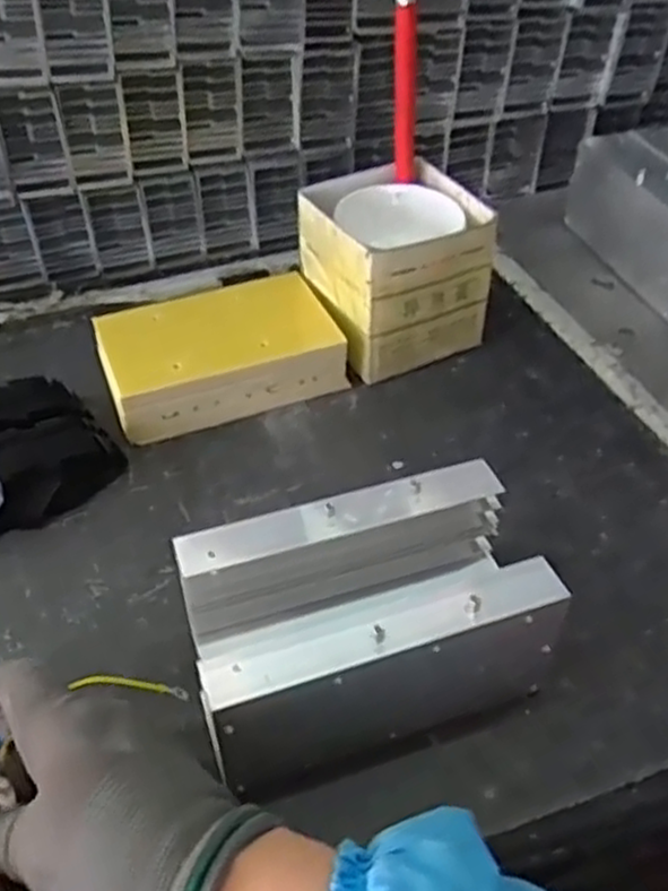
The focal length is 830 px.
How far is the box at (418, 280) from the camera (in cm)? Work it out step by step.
Edges: (391, 163), (391, 378)
Real span ≈ 16.8 cm
Span in pixels = 378 - 163 = 215 px
Depth = focal length × real span / span in pixels = 830 × 16.8 / 215 = 64.9 cm
